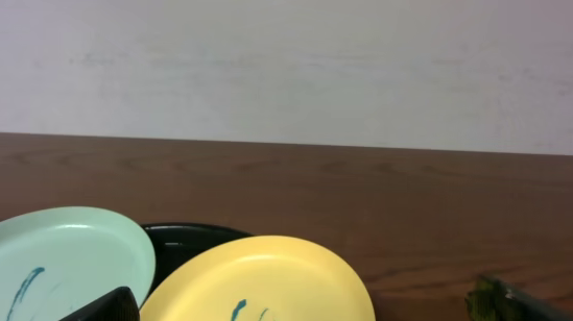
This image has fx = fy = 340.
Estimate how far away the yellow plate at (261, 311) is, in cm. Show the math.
Real size: about 17.8 cm
Edges: (144, 305), (371, 305)
Size in the image = 371 - 144 = 227 px
Depth = focal length * real size / size in the image = 340 * 17.8 / 227 = 26.7 cm
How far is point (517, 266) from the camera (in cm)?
35.0
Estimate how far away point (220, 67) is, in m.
0.560
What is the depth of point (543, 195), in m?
0.470
